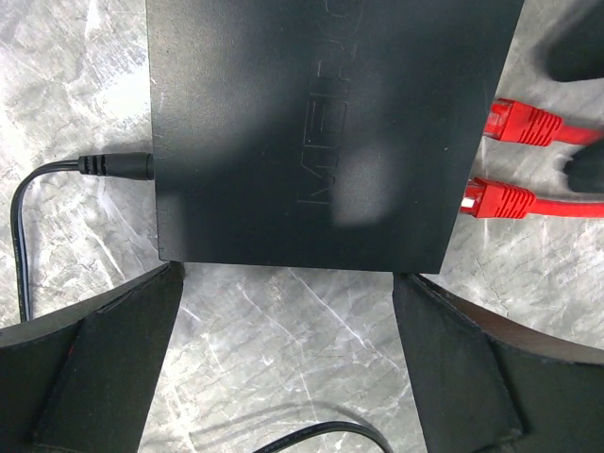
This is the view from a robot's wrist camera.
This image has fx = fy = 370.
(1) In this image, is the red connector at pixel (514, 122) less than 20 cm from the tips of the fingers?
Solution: Yes.
